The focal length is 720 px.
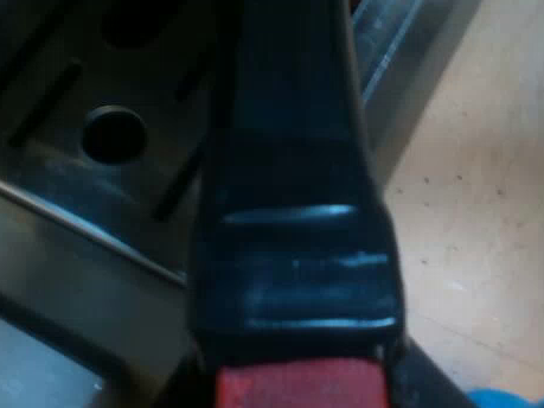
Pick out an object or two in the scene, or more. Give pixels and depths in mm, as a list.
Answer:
- drip tray (52,87): 217 mm
- handle (285,133): 99 mm

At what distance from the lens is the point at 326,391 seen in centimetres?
8.6

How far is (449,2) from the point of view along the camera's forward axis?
0.811 ft

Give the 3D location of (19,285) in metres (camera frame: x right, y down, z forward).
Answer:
(-0.069, 0.022, 0.196)

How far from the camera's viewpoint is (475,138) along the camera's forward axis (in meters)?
0.283

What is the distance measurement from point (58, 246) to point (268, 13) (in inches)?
4.45

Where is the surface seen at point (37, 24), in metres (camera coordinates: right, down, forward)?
(-0.073, -0.056, 0.227)

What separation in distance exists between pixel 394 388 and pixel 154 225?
0.377 ft

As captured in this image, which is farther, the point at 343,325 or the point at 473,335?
the point at 473,335

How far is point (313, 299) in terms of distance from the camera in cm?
8.6

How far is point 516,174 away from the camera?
0.908 ft

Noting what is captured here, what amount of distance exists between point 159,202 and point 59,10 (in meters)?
0.076

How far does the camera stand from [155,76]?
22.0 cm

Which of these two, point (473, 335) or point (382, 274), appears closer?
point (382, 274)

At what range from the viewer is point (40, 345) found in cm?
19.0

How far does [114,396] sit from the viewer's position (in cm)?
18.5

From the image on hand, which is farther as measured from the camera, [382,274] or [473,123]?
[473,123]

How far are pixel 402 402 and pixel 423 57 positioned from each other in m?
0.168
